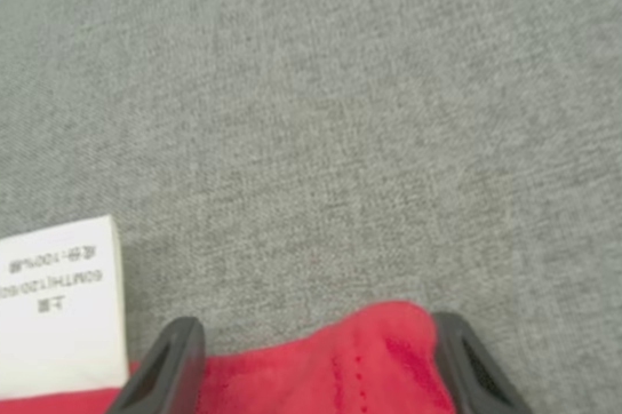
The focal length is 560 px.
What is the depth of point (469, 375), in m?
0.085
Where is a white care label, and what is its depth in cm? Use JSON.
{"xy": [57, 313], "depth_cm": 10.6}
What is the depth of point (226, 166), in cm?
12.5
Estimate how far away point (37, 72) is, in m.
0.166
